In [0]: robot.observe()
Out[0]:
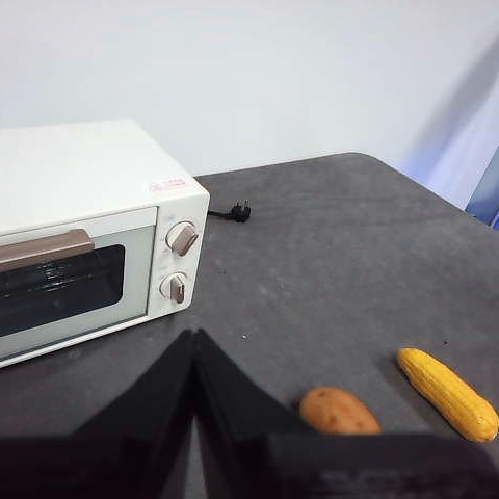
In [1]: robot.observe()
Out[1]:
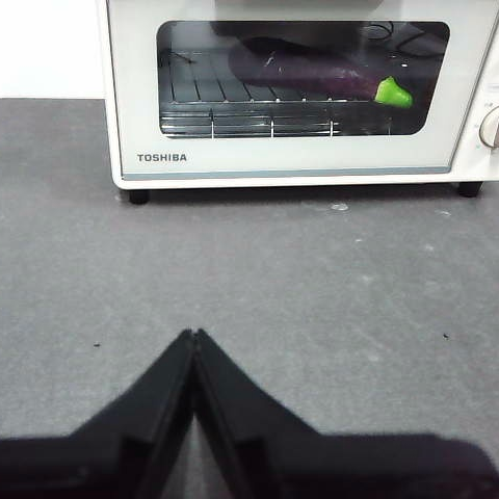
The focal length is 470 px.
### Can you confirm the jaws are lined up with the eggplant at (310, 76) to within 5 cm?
No

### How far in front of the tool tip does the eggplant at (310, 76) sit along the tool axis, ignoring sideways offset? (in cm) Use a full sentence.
The forward distance from the fingertips along the tool axis to the eggplant at (310, 76) is 29.4 cm.

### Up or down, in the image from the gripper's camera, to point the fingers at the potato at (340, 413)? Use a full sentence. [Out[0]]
In the camera picture, the jaws need to travel toward the potato at (340, 413) by going down.

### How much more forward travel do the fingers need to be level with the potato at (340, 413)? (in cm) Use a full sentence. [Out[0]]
Along the gripper's pointing direction, the potato at (340, 413) lies ahead of the fingertips by 29.1 cm.

